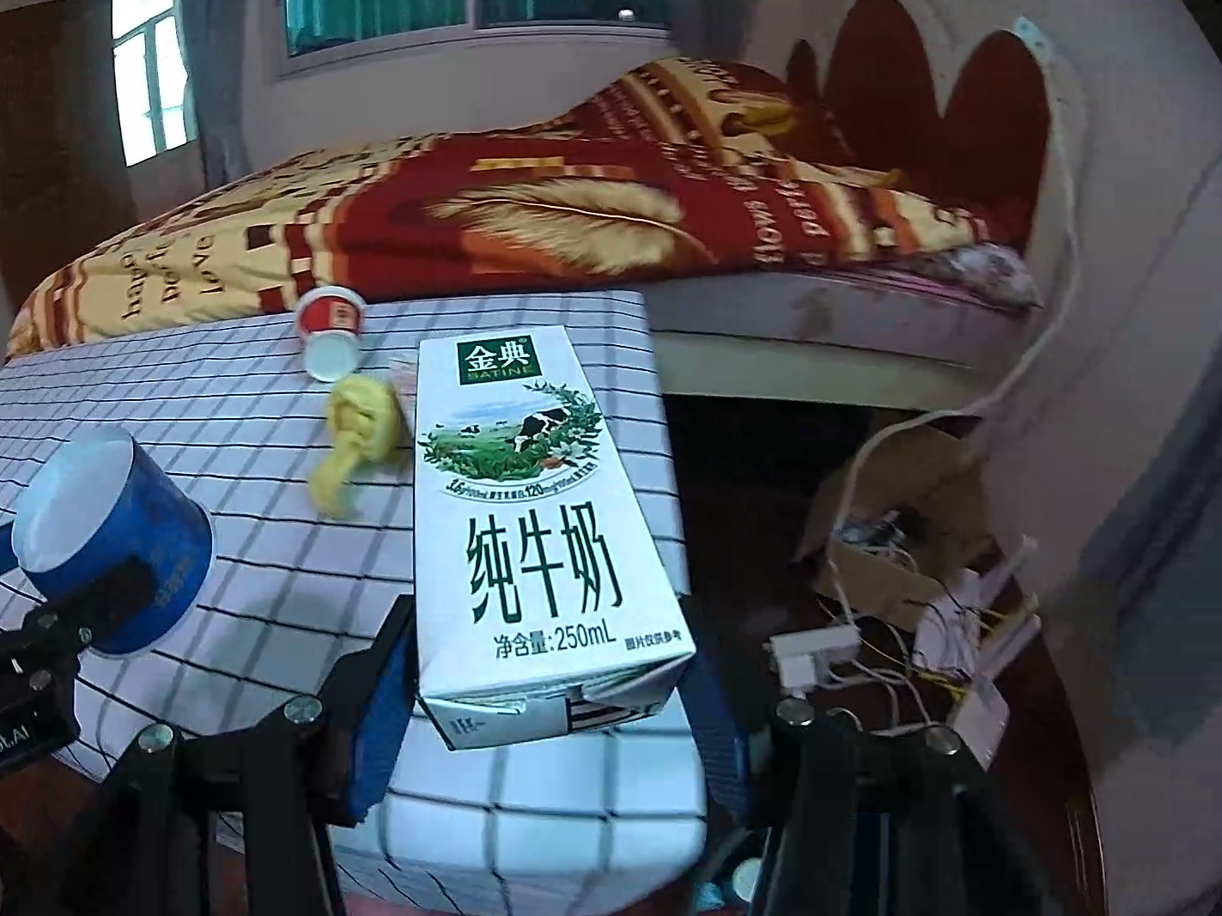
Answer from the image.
1. In normalised coordinates running from -1 at the right edge to +1 at the left edge, is the blue-and-white paper cup's horizontal coordinate negative or positive?
positive
2. If this photo were printed mirror-reversed across a two-page spread, which page would the blue-and-white paper cup be on, right or left?
right
